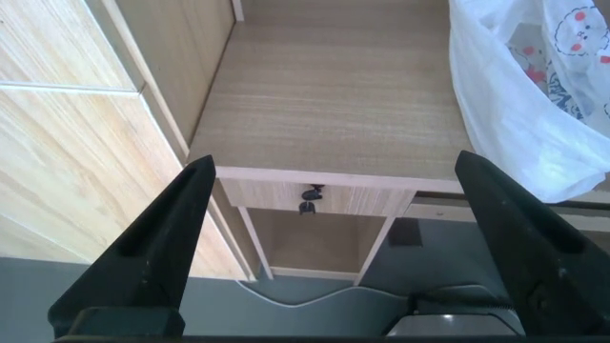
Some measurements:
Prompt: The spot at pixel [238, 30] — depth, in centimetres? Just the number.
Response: 58.4

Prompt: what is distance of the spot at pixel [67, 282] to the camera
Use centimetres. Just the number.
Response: 107.1

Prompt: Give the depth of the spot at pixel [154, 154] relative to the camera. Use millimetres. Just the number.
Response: 427

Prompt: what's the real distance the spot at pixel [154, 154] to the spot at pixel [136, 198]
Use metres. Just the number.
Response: 0.158

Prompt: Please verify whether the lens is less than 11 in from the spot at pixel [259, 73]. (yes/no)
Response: No

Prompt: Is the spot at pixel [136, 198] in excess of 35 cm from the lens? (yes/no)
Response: Yes

